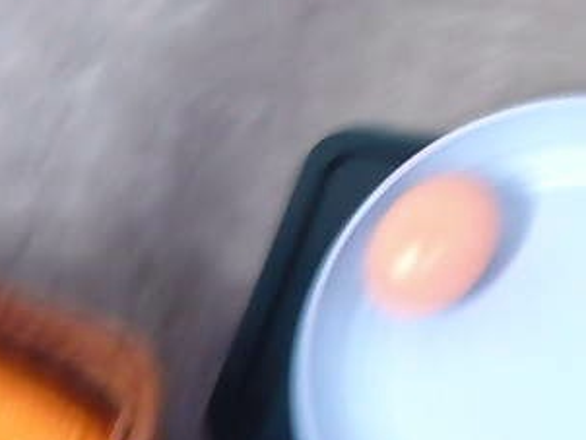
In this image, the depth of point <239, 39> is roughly 45.9 centimetres.
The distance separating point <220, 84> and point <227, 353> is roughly 14.4 centimetres.
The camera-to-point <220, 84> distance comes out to 45.2 centimetres.
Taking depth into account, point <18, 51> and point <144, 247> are 16.2 centimetres apart.
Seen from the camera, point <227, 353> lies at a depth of 37.8 centimetres.
